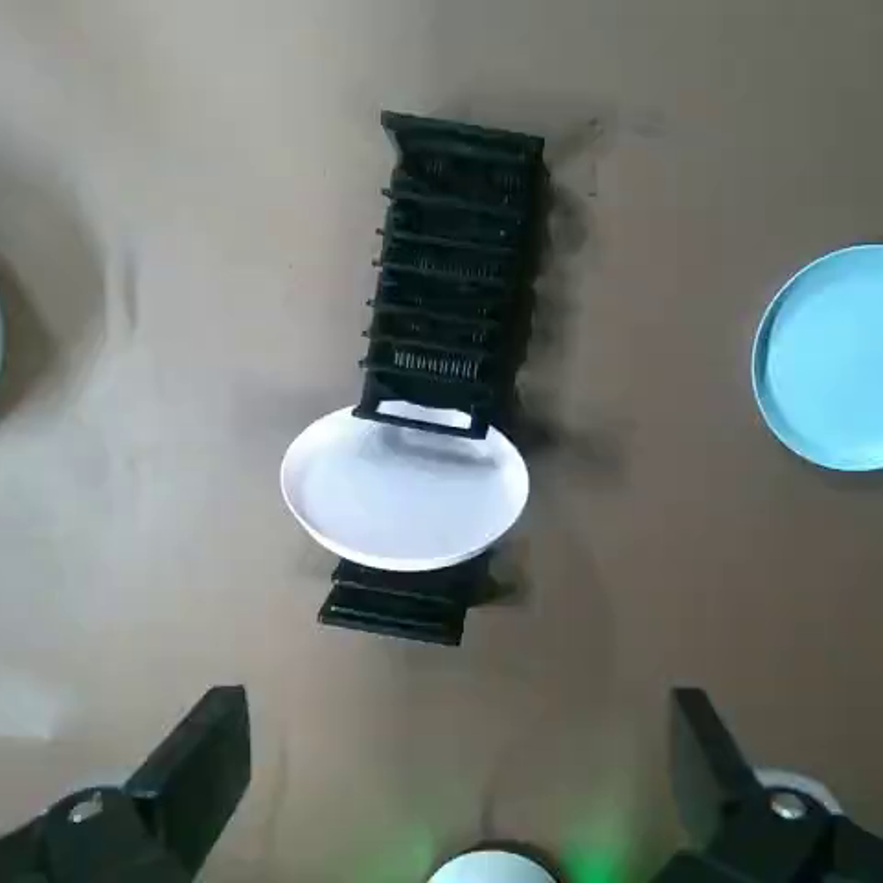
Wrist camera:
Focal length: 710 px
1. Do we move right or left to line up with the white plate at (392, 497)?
left
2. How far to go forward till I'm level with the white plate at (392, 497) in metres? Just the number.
0.39
